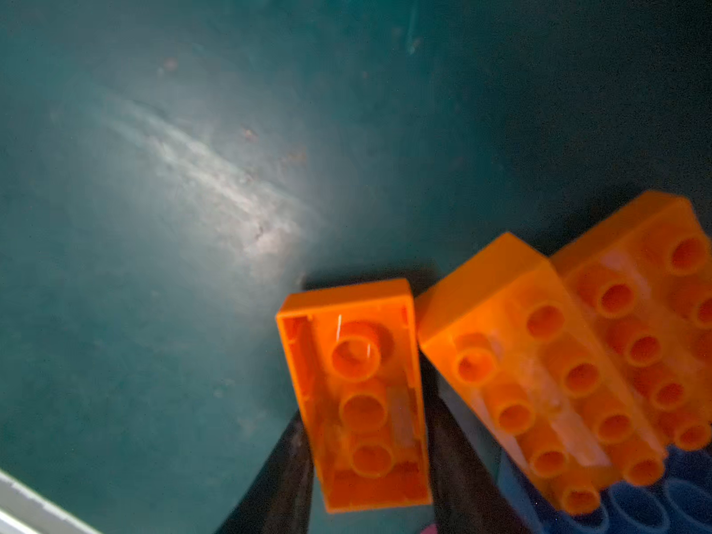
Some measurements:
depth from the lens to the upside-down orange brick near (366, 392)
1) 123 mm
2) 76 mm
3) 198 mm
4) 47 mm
2)
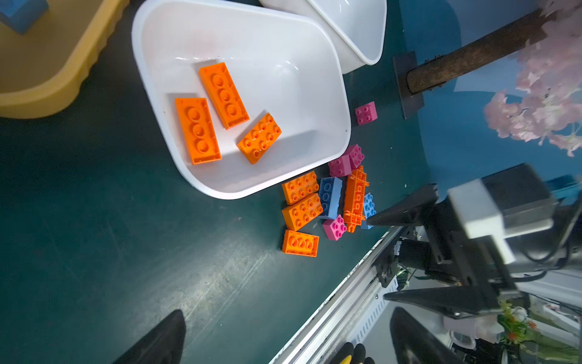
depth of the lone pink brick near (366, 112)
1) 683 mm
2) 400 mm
2)
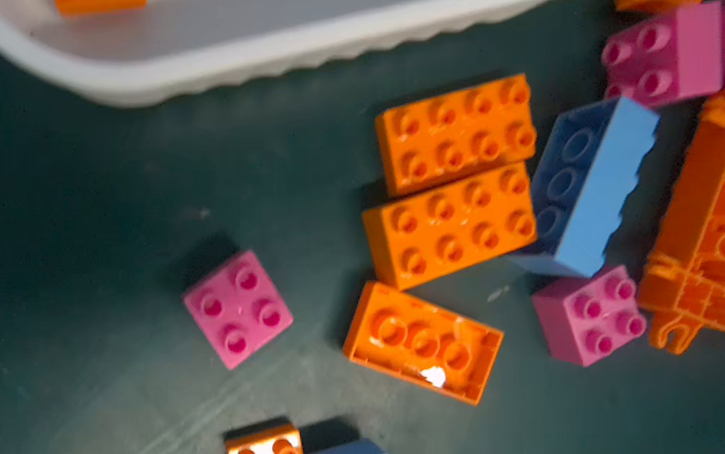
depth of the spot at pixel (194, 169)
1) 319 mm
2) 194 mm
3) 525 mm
2)
